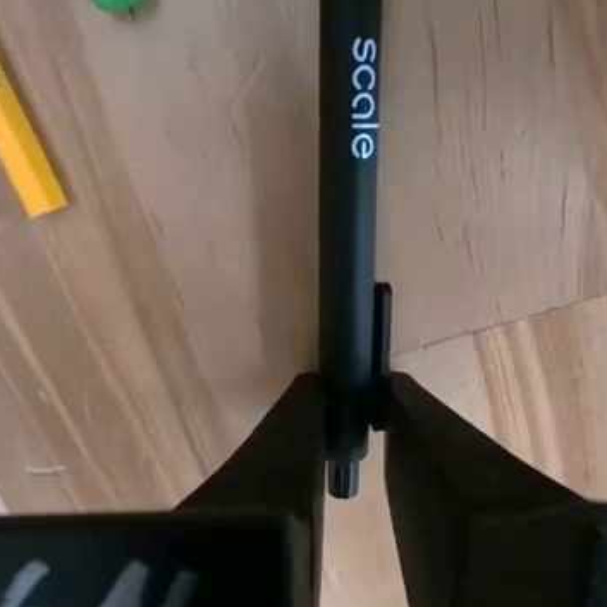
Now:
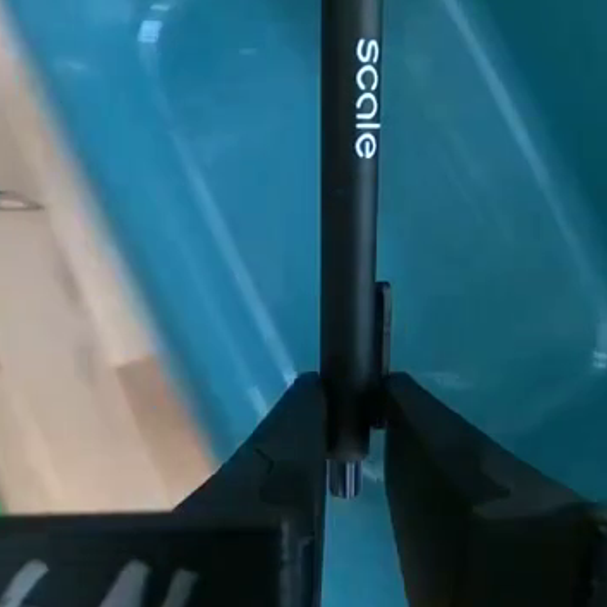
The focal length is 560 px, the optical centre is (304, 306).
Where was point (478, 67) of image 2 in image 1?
out of view
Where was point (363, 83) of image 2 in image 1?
moved
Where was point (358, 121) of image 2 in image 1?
moved
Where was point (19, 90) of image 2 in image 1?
out of view
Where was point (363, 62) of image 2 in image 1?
moved
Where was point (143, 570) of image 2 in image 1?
on the gripper
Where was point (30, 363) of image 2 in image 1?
out of view
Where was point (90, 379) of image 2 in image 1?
out of view
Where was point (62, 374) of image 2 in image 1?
out of view
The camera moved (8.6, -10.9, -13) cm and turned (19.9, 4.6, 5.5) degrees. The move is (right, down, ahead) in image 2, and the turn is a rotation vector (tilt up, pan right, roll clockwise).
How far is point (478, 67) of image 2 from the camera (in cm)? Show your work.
Same point in image 1: out of view, so can't triangulate
Depth by eye: about 25.4 cm
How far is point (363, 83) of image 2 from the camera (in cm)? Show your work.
Same point in image 1: it moved, so can't triangulate
Depth by eye: about 9.4 cm
